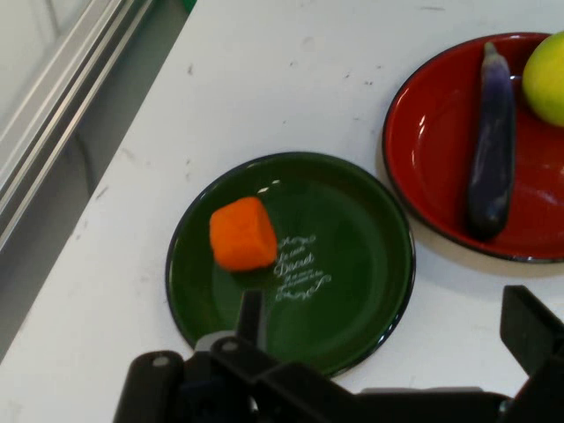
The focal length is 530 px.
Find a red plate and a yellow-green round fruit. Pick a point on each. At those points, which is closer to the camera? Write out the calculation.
Red plate: at (432, 115), depth ≈ 54.1 cm
Yellow-green round fruit: at (546, 62), depth ≈ 47.0 cm
Comparison: 47.0 < 54.1
Closer: yellow-green round fruit
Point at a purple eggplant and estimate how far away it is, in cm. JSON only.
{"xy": [492, 150], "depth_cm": 47.0}
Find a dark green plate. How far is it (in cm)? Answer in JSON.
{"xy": [352, 256], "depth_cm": 48.8}
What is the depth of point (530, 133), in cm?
51.3
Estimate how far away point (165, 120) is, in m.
0.619
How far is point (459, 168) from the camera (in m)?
0.510
